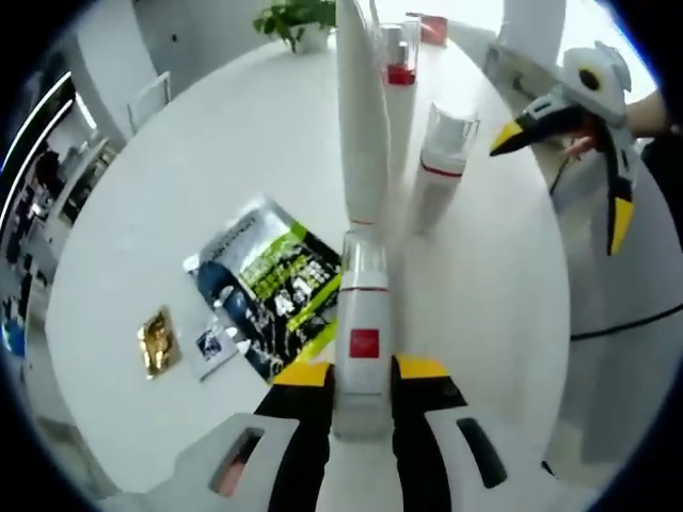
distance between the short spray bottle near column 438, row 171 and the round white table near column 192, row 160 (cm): 37.4
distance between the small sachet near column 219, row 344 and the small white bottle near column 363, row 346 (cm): 13.8
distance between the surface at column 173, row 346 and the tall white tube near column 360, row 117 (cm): 24.7
